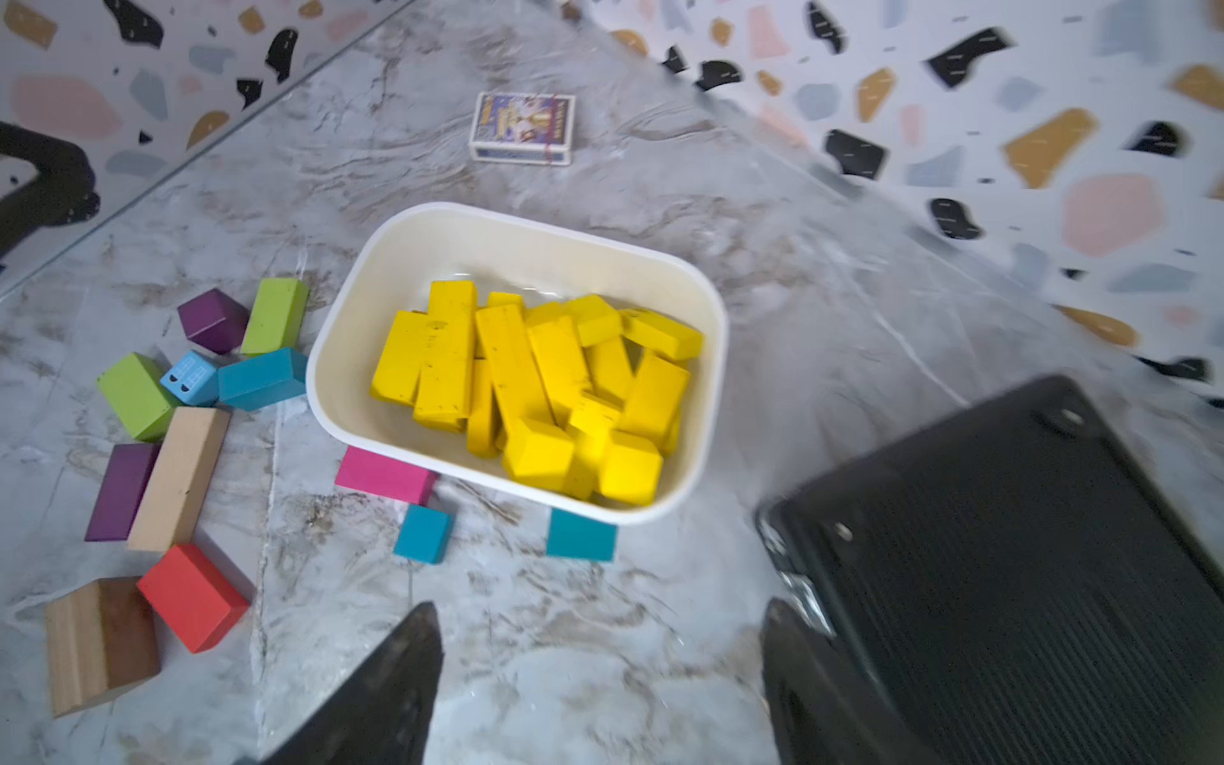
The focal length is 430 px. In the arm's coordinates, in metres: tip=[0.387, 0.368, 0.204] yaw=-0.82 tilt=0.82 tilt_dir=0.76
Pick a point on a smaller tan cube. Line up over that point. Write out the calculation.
Smaller tan cube: at (99, 623)
Going straight down, the gripper lands at: (608, 577)
Gap right in the picture ~ -0.293 m
Gap up in the picture ~ -0.024 m
Picture right, in the arm's axes = (cos(yaw), sin(yaw)) = (cos(-0.82), sin(-0.82)) = (0.682, -0.731)
Picture up, in the arm's axes = (-sin(yaw), cos(yaw)) = (0.731, 0.682)
Move = gap right * picture right + gap up * picture up = -0.293 * (0.682, -0.731) + (-0.024) * (0.731, 0.682) = (-0.217, 0.198) m
Target = tip + move = (0.387, 0.368) + (-0.217, 0.198) = (0.170, 0.566) m
Length of the move = sqrt((-0.217)**2 + 0.198**2) = 0.294 m
Lined up already (within 0.02 m)? 0.294 >= 0.02, so no
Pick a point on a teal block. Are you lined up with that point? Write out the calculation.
Teal block: at (261, 380)
Going straight down, the gripper lands at: (608, 577)
Gap right in the picture ~ -0.240 m
Gap up in the picture ~ 0.116 m
Picture right, in the arm's axes = (cos(yaw), sin(yaw)) = (cos(-0.82), sin(-0.82)) = (0.682, -0.731)
Picture up, in the arm's axes = (-sin(yaw), cos(yaw)) = (0.731, 0.682)
Move = gap right * picture right + gap up * picture up = -0.240 * (0.682, -0.731) + 0.116 * (0.731, 0.682) = (-0.079, 0.255) m
Target = tip + move = (0.387, 0.368) + (-0.079, 0.255) = (0.308, 0.623) m
Length of the move = sqrt((-0.079)**2 + 0.255**2) = 0.267 m
Lined up (within 0.02 m)? 0.267 >= 0.02, so no
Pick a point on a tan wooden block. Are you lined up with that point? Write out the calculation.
Tan wooden block: at (163, 527)
Going straight down, the gripper lands at: (608, 577)
Gap right in the picture ~ -0.289 m
Gap up in the picture ~ 0.026 m
Picture right, in the arm's axes = (cos(yaw), sin(yaw)) = (cos(-0.82), sin(-0.82)) = (0.682, -0.731)
Picture up, in the arm's axes = (-sin(yaw), cos(yaw)) = (0.731, 0.682)
Move = gap right * picture right + gap up * picture up = -0.289 * (0.682, -0.731) + 0.026 * (0.731, 0.682) = (-0.178, 0.229) m
Target = tip + move = (0.387, 0.368) + (-0.178, 0.229) = (0.209, 0.597) m
Length of the move = sqrt((-0.178)**2 + 0.229**2) = 0.290 m
Lined up (within 0.02 m)? 0.290 >= 0.02, so no
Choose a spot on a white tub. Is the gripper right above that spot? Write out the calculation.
White tub: at (444, 240)
Going straight down, the gripper lands at: (608, 577)
Gap right in the picture ~ -0.121 m
Gap up in the picture ~ 0.213 m
Picture right, in the arm's axes = (cos(yaw), sin(yaw)) = (cos(-0.82), sin(-0.82)) = (0.682, -0.731)
Picture up, in the arm's axes = (-sin(yaw), cos(yaw)) = (0.731, 0.682)
Move = gap right * picture right + gap up * picture up = -0.121 * (0.682, -0.731) + 0.213 * (0.731, 0.682) = (0.073, 0.234) m
Target = tip + move = (0.387, 0.368) + (0.073, 0.234) = (0.460, 0.602) m
Length of the move = sqrt(0.073**2 + 0.234**2) = 0.245 m
Lined up (within 0.02 m)? 0.245 >= 0.02, so no
